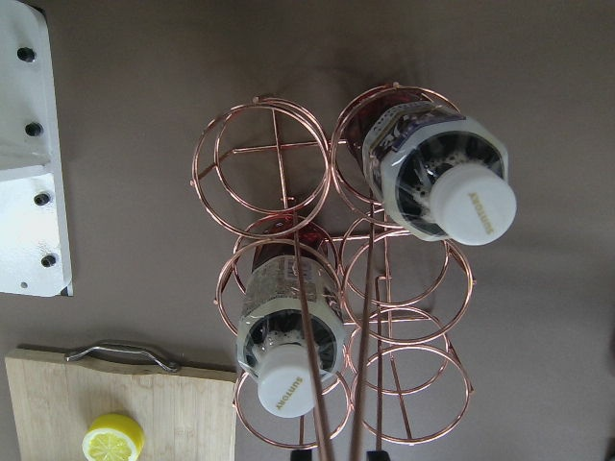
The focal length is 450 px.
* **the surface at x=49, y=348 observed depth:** 466 mm
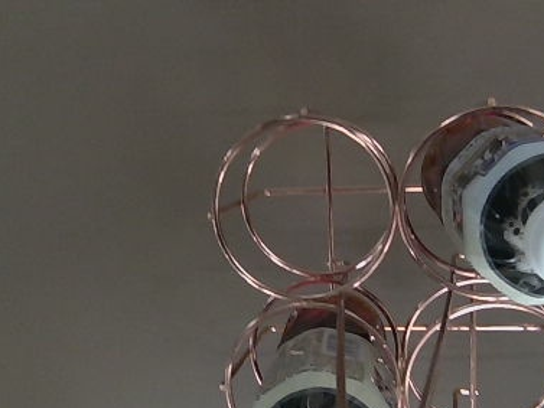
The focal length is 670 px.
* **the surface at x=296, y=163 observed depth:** 490 mm
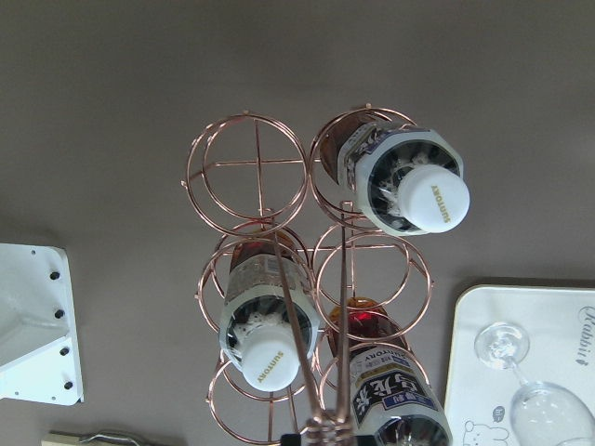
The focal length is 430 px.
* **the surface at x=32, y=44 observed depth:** 509 mm
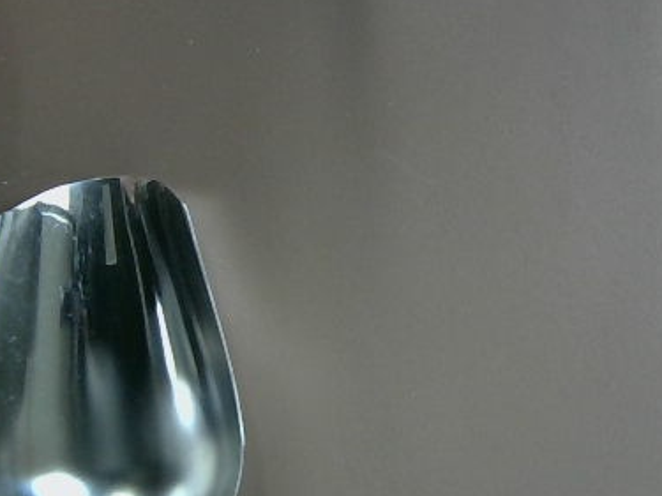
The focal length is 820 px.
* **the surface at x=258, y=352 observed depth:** 323 mm
